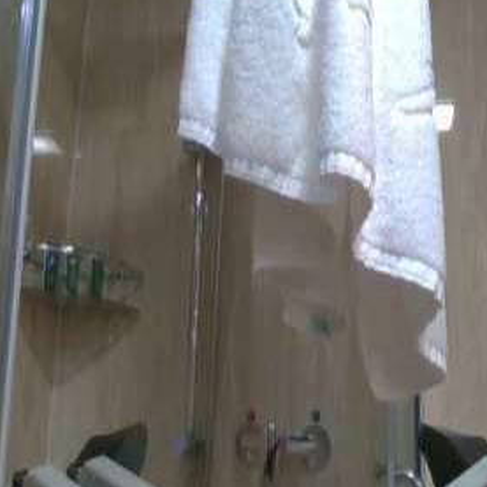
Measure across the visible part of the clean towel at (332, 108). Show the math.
Real size ≈ 26.6 cm
Edge pixels: (181, 116), (433, 103)
Size in pixels = √((433 − 181)² + (116 − 103)²) = 252 px
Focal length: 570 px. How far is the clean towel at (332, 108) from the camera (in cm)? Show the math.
Depth = focal length × real size / size in pixels = 570 × 26.6 / 252 = 60.2 cm
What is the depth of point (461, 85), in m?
1.36
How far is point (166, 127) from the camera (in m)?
1.52
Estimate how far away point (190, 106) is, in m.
0.63
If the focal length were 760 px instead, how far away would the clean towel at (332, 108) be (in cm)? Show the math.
Depth = focal length × real size / size in pixels = 760 × 26.6 / 252 = 80.2 cm
